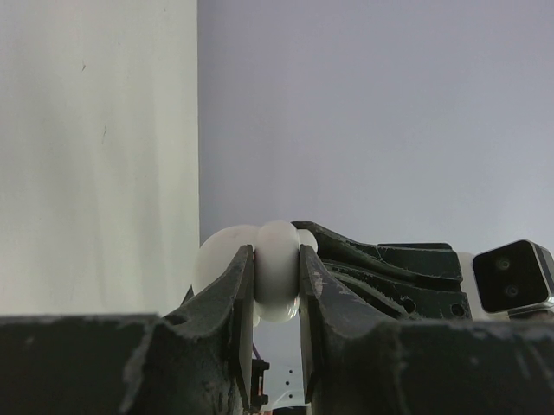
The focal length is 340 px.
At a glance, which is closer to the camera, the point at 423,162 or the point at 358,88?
the point at 358,88

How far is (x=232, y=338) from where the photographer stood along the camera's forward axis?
7.7cm

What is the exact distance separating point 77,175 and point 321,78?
0.546 meters

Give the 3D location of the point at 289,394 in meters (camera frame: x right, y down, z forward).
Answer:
(0.011, 0.281, 0.501)

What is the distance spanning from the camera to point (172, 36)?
47.9 cm

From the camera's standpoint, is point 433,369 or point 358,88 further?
point 358,88

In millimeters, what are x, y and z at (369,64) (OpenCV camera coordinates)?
(176, -289, 682)

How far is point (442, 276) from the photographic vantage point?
0.679ft

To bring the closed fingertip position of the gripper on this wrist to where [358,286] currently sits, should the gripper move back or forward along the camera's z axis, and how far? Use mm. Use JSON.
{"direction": "forward", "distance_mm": 25}

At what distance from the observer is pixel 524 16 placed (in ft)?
2.155

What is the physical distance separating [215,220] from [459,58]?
24.41 inches

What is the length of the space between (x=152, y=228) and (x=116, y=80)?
0.636ft

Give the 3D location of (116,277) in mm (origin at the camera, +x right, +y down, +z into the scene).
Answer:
(-168, 72, 340)

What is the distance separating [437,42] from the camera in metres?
0.670

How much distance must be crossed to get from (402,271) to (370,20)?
62.3 centimetres

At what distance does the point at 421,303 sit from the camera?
0.192 metres

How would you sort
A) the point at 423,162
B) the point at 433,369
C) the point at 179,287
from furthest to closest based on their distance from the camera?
1. the point at 423,162
2. the point at 179,287
3. the point at 433,369

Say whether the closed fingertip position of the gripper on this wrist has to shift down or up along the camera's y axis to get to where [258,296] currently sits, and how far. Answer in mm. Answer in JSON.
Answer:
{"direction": "down", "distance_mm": 19}

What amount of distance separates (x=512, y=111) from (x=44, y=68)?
2.679 feet

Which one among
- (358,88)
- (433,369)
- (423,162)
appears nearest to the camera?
(433,369)

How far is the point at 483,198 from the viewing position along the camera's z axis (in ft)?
2.512

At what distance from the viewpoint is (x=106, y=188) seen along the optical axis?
312 mm

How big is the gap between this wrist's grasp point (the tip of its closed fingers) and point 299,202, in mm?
621

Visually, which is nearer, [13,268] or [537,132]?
[13,268]

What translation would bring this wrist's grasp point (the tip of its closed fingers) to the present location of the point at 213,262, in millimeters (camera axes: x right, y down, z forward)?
(-29, 6, 6)

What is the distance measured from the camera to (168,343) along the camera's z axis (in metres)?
0.040

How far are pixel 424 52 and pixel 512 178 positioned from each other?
13.66 inches
